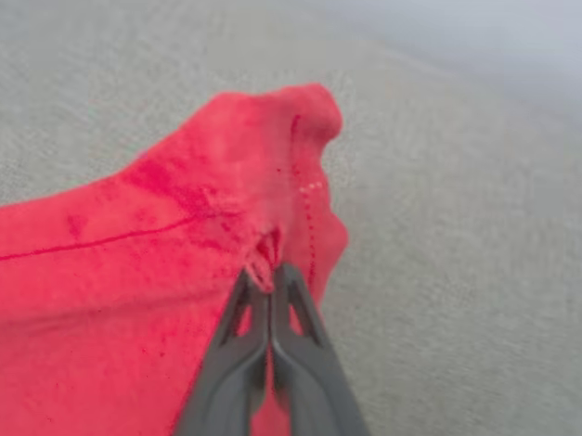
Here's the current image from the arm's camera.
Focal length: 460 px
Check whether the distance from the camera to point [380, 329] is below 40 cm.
yes
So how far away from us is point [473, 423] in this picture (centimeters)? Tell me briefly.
Depth: 23.2 cm.
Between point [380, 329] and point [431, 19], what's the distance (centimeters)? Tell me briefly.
Around 34.1 cm, point to point.
